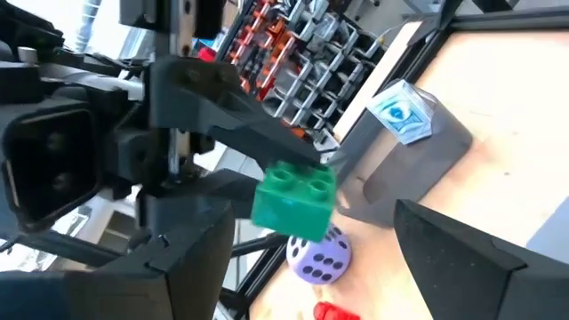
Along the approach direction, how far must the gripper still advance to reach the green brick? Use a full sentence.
The along-axis distance from the fingertips to the green brick works out to 11 mm.

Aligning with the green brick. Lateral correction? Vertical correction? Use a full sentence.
Aligning the claw with the green brick in the gripper frame takes 7 mm left and 1 mm up.

